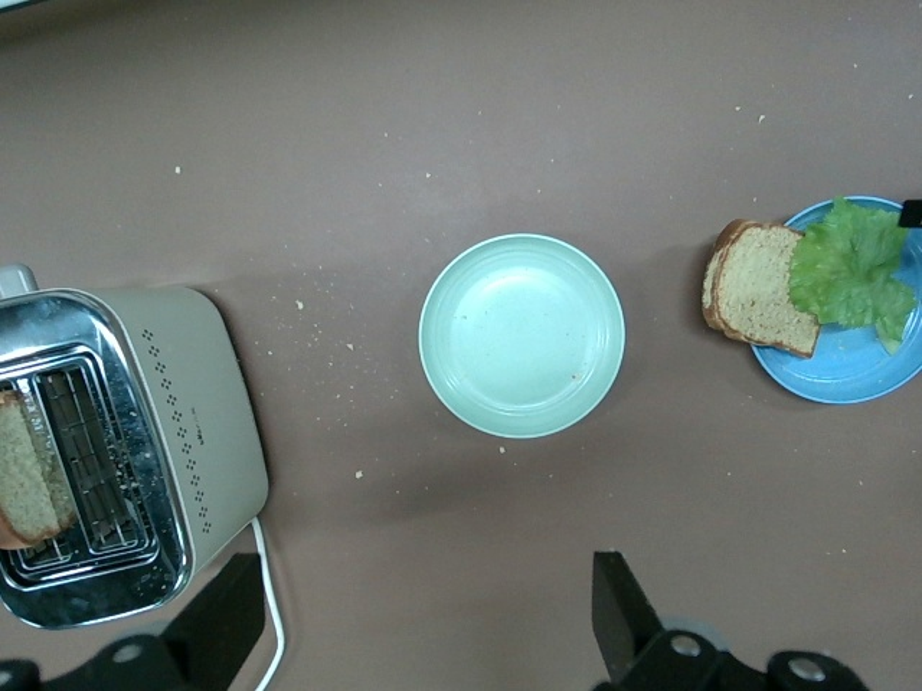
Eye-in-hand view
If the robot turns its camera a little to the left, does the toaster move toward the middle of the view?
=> Yes
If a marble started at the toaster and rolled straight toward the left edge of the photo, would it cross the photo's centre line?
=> No
